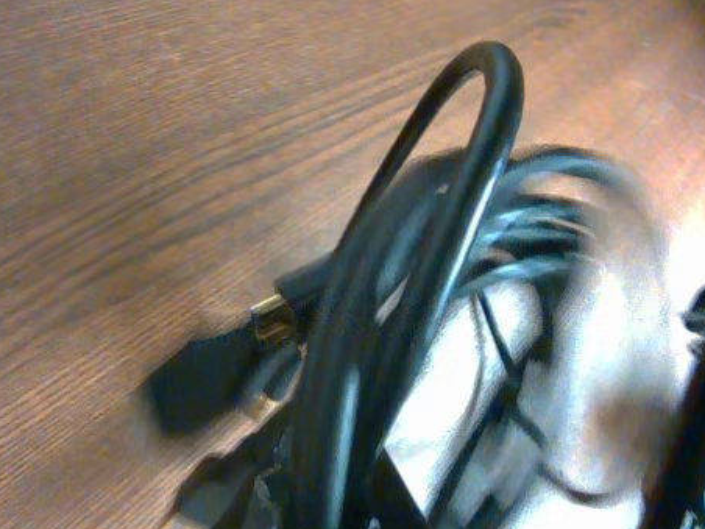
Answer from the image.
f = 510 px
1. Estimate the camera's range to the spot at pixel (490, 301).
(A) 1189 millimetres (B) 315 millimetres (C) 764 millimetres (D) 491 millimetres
B
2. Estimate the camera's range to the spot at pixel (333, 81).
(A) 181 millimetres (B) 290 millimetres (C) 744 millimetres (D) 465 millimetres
B
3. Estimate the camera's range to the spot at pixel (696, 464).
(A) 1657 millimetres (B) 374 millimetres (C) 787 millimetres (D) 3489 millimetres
B
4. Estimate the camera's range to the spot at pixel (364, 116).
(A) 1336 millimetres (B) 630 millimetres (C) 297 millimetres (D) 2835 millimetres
C
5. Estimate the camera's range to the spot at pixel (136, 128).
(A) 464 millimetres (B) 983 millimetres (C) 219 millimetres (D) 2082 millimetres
C
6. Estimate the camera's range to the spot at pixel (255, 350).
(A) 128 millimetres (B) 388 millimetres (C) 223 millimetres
C
